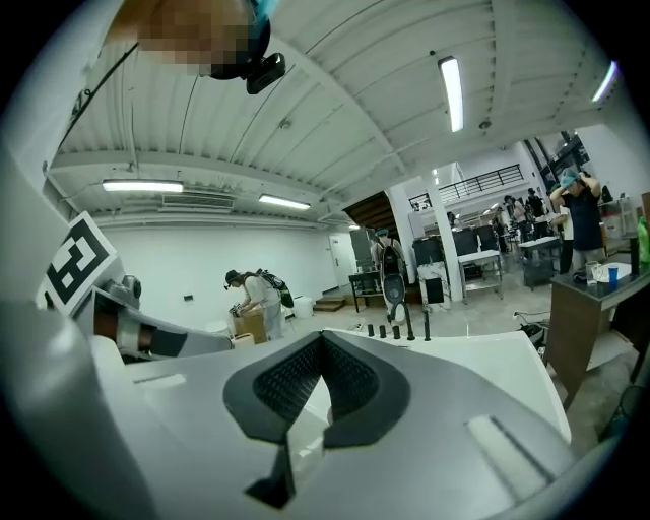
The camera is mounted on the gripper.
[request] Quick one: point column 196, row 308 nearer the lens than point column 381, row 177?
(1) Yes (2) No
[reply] 1
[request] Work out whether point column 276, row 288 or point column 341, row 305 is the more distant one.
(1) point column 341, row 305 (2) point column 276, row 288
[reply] 1
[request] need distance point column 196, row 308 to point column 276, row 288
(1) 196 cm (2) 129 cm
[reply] 1
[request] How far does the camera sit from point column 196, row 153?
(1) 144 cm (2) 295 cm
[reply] 1
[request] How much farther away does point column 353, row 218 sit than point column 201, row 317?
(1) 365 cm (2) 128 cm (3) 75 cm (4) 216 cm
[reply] 4
